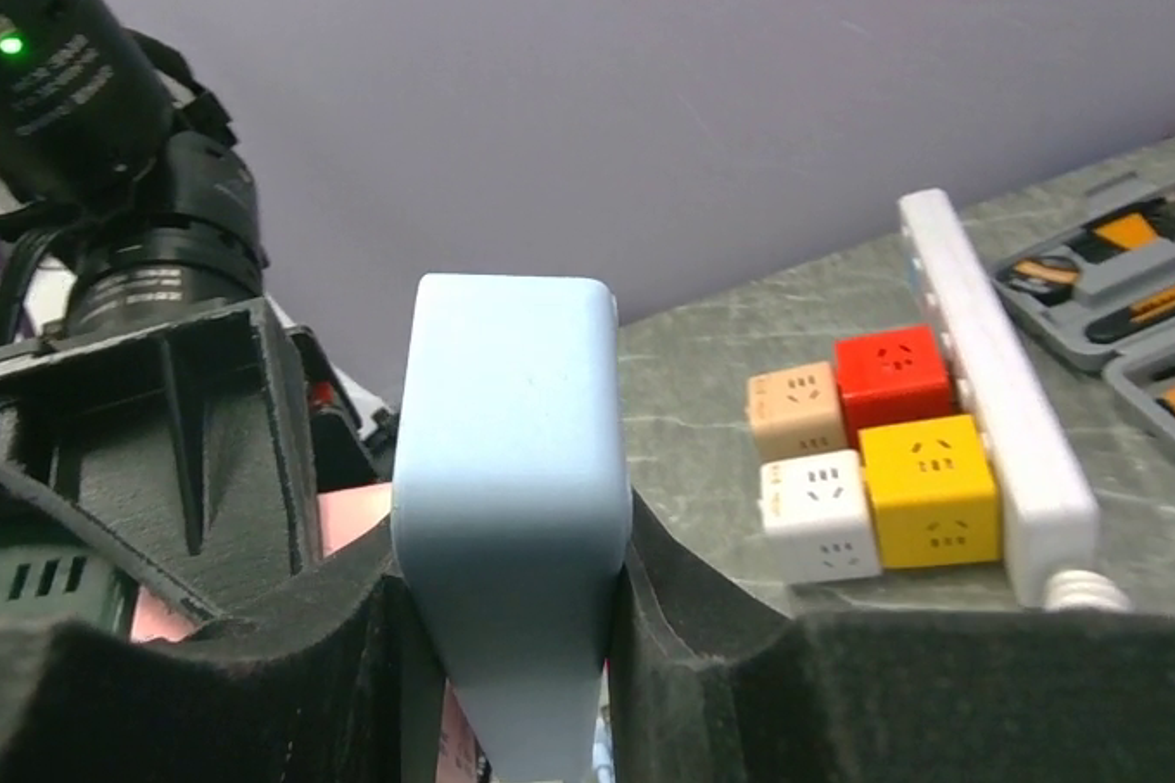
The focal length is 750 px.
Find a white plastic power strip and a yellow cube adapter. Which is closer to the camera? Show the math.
White plastic power strip: pixel (1049, 503), depth ≈ 33.2 cm
Yellow cube adapter: pixel (927, 469), depth ≈ 39.2 cm
Comparison: 33.2 < 39.2
Answer: white plastic power strip
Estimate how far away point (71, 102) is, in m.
0.199
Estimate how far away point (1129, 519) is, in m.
0.389
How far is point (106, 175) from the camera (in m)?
0.215
